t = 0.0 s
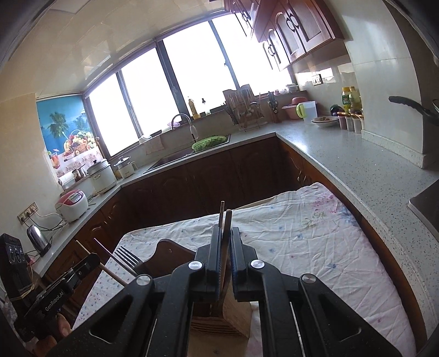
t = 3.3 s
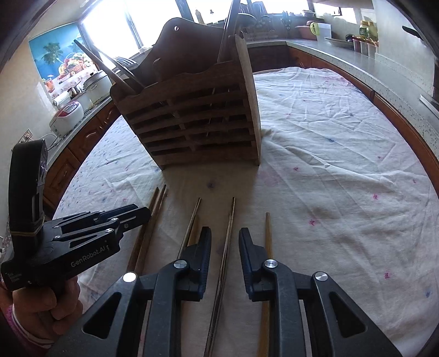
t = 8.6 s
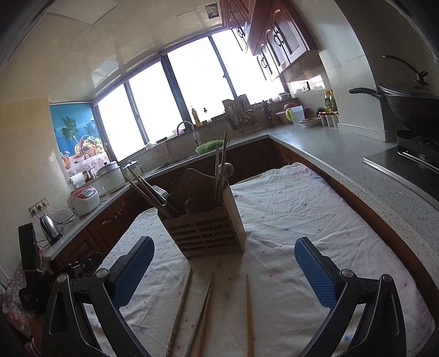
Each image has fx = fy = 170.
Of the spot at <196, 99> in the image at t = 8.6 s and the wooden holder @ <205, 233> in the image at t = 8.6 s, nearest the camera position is the wooden holder @ <205, 233> in the image at t = 8.6 s.
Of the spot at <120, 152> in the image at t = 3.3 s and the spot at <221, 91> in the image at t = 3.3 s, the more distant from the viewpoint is the spot at <120, 152> in the image at t = 3.3 s.
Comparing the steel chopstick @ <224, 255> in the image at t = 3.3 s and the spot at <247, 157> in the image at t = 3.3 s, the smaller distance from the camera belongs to the steel chopstick @ <224, 255> in the image at t = 3.3 s.
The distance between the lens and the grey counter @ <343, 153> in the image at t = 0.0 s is 491 mm.
